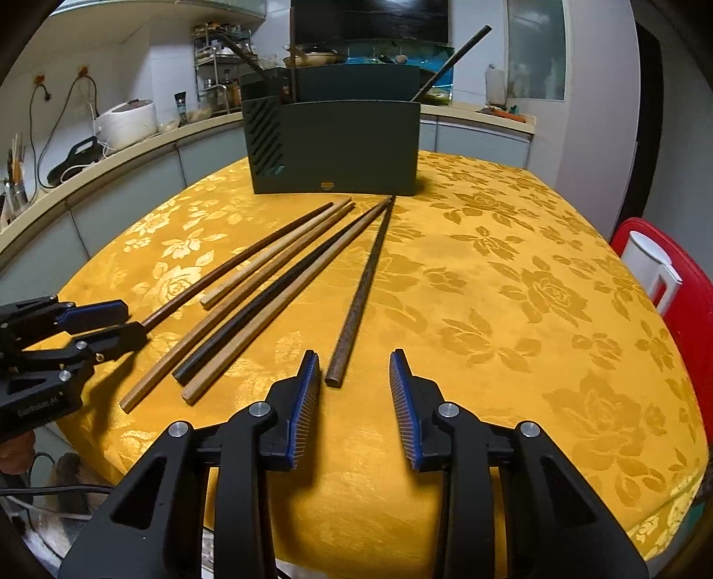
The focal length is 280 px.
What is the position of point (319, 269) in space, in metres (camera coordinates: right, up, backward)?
(-0.024, 0.016, -0.191)

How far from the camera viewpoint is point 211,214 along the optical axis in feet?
0.952

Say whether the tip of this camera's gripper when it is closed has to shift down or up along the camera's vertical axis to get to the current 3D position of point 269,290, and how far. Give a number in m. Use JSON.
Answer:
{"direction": "up", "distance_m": 0.038}

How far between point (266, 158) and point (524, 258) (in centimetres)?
30.6

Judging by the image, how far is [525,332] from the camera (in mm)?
144

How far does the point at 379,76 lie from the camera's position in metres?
0.251

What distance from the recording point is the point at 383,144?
10.72 inches

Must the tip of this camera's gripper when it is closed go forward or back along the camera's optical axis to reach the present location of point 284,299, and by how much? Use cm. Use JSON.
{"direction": "forward", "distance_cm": 3.6}

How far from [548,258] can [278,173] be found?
0.317 m

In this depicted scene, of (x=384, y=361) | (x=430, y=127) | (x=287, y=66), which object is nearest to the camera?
(x=384, y=361)

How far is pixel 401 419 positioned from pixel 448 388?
0.137ft

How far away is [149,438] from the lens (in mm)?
92

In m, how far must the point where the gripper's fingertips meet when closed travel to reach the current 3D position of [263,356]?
0.050

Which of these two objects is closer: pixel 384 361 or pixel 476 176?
pixel 384 361

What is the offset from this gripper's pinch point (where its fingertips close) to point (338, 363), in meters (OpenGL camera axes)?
(-0.009, 0.002, -0.001)

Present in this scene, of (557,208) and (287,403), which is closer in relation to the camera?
(287,403)

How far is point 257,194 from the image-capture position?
0.332 meters

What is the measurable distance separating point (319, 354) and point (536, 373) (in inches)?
4.70

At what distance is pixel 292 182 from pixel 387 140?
0.415ft

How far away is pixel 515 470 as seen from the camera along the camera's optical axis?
0.056 metres

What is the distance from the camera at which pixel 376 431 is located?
10.6cm

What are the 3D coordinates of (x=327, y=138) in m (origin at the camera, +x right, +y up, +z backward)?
(-0.030, 0.174, -0.275)

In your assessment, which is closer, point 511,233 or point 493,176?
point 511,233

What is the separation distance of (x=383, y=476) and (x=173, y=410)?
0.343 ft

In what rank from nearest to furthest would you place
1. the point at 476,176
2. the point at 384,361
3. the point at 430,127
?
the point at 384,361, the point at 476,176, the point at 430,127

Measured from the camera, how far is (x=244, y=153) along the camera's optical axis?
1056 mm

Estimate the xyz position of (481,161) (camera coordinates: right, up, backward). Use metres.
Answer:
(0.276, 0.286, -0.504)
